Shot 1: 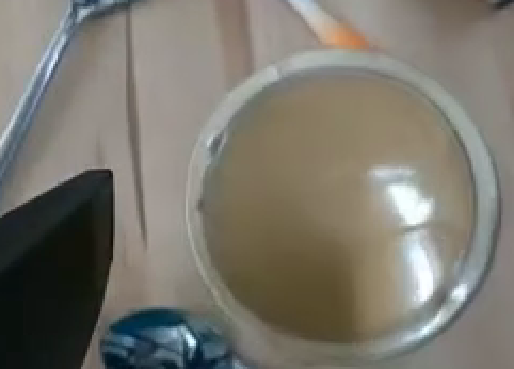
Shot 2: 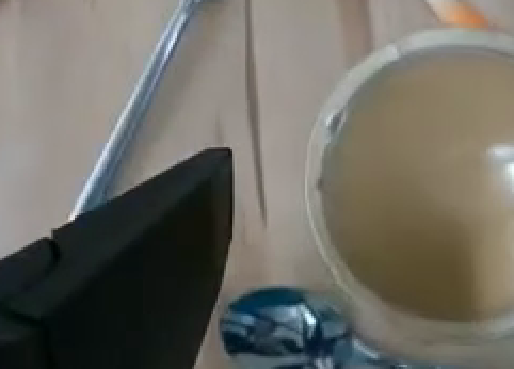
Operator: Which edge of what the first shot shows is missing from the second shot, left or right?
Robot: right
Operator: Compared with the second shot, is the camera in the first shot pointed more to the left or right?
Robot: right
